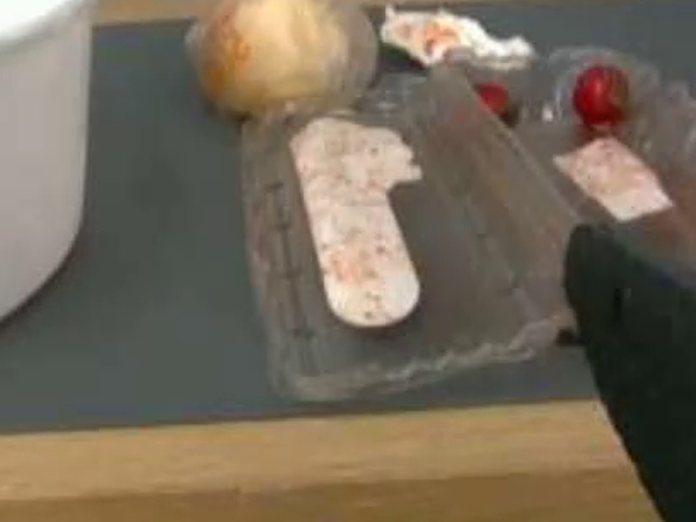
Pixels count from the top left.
Point (531, 364) is more remote from the camera than point (190, 517) by 55 mm.
Point (567, 202) is more remote from the camera than point (120, 488) by 136 mm.
Point (62, 504) is more remote from the camera than point (640, 446) by 126 mm.
In camera coordinates, point (162, 403) has a depth of 281 mm.
Measured in 3D, the distance from point (162, 403) to point (567, 202) is 196 mm.
